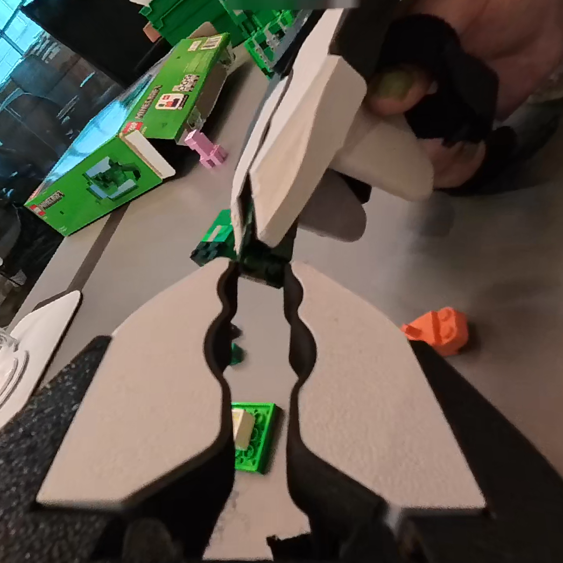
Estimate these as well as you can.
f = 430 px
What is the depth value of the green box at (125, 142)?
About 49.3 cm

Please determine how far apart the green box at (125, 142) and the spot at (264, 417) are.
About 40.2 cm

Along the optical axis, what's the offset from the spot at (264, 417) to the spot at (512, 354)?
About -4.3 cm

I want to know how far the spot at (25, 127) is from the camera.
About 331.8 cm

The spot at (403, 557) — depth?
About 6.2 cm

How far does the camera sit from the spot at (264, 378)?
About 23.0 cm

